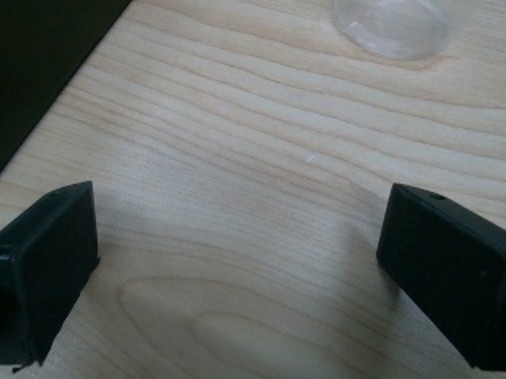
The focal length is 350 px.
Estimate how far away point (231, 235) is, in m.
0.103
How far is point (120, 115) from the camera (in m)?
0.124
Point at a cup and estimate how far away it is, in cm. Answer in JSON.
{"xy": [402, 26], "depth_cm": 14.5}
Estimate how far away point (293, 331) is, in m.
0.091
